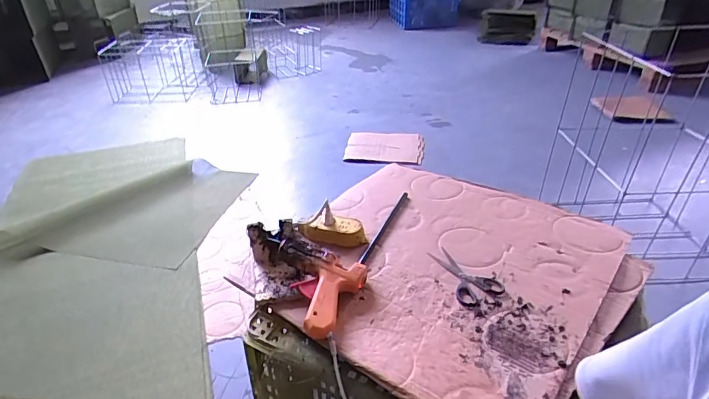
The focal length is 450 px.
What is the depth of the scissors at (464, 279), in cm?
79.4
